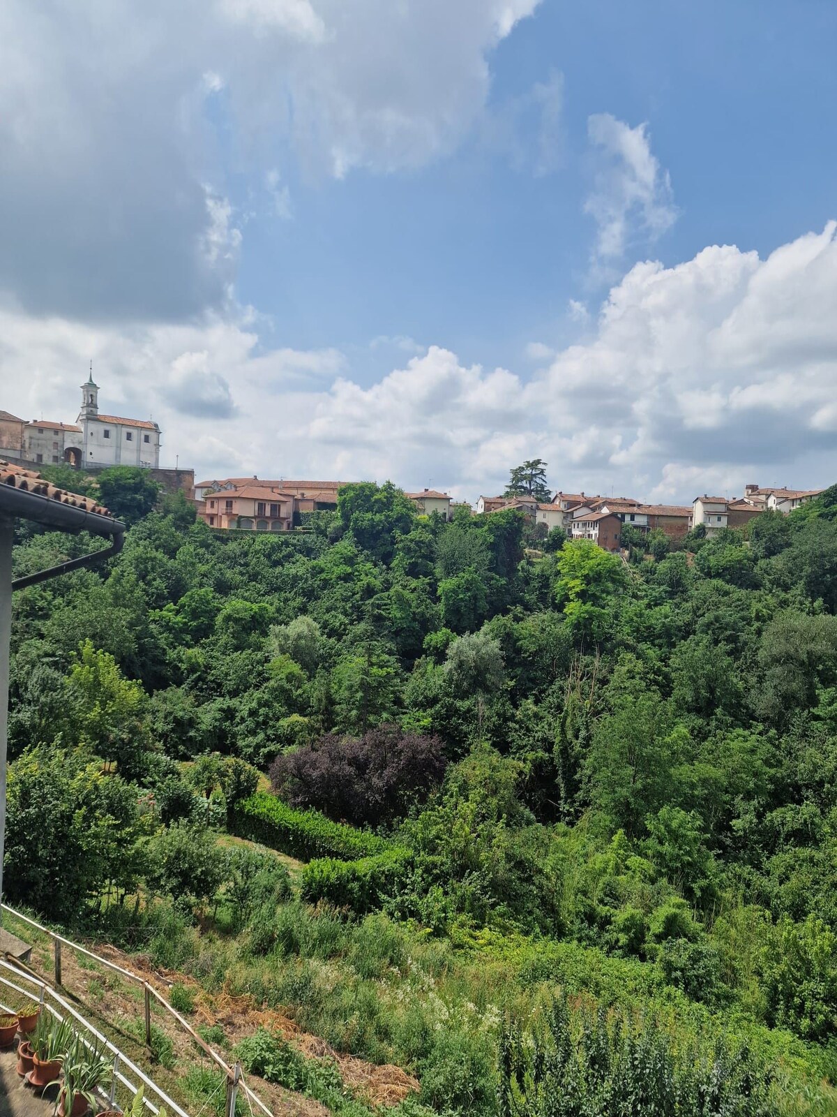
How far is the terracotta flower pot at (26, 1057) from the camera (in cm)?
510.9
